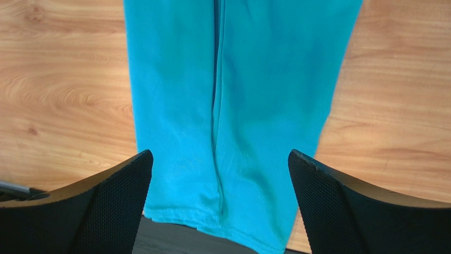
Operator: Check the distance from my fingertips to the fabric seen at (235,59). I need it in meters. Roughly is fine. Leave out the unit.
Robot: 0.11
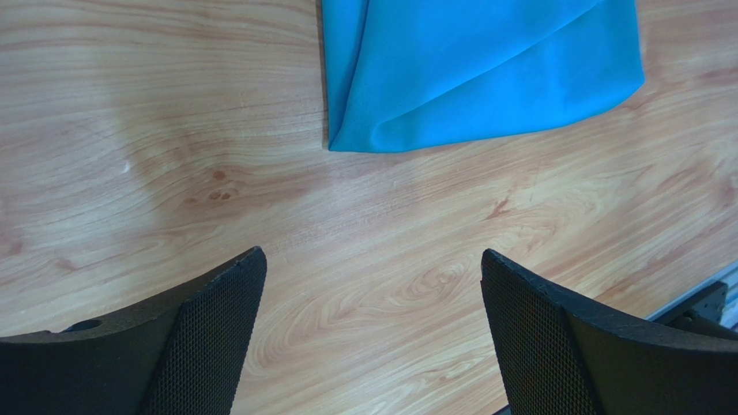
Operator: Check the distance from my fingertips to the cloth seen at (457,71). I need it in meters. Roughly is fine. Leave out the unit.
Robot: 0.12
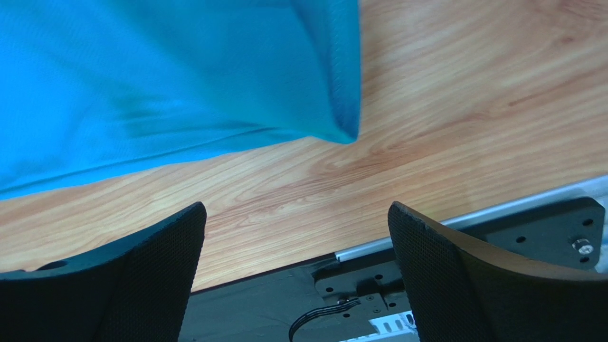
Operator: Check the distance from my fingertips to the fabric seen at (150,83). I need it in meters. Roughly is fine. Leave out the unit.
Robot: 0.10
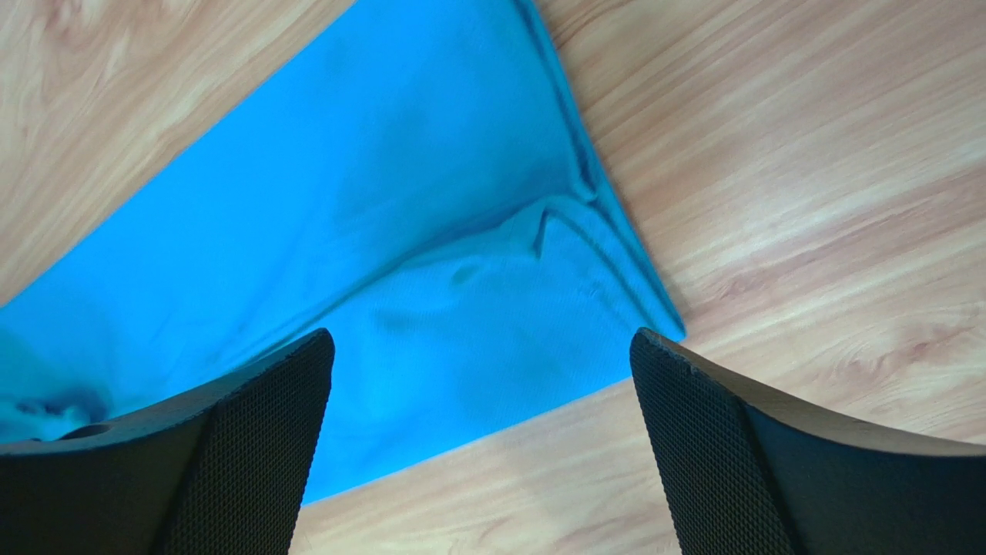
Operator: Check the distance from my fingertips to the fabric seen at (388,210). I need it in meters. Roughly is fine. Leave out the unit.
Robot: 0.11
